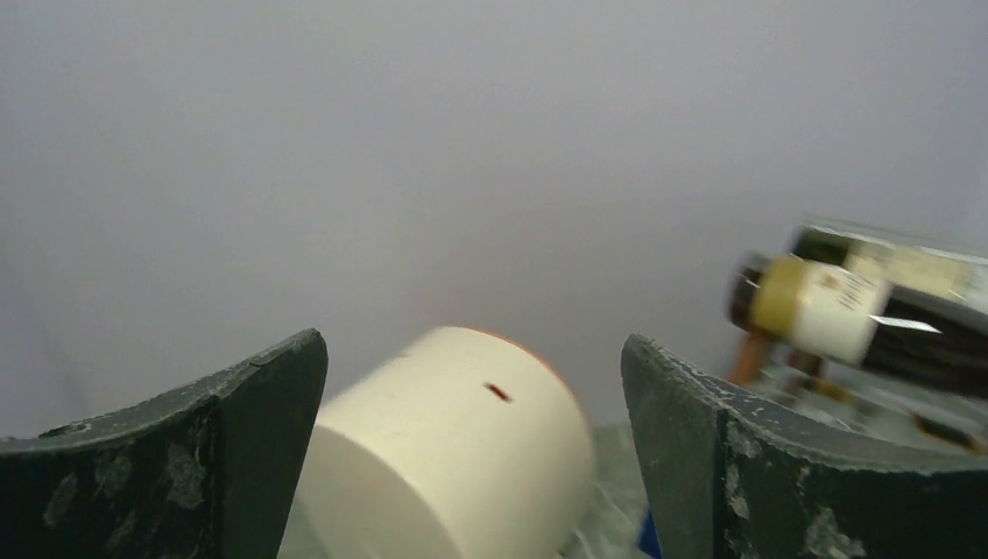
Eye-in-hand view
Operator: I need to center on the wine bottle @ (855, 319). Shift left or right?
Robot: Right, no doubt.
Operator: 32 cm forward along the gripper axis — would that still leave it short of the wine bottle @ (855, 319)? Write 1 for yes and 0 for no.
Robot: 0
